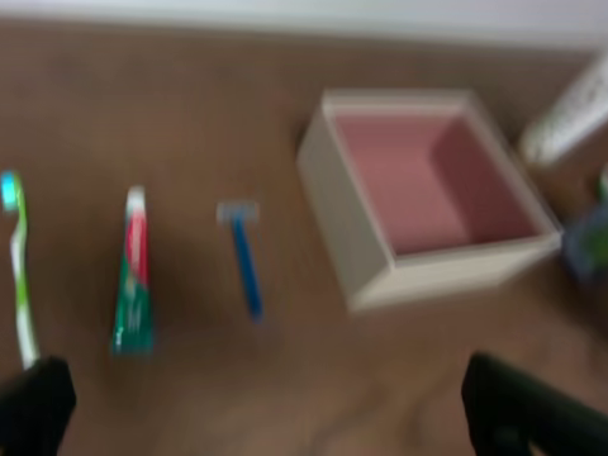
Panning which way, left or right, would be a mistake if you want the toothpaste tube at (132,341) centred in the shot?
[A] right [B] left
[A] right

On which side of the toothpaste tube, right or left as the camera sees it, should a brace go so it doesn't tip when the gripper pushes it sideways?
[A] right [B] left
[B] left

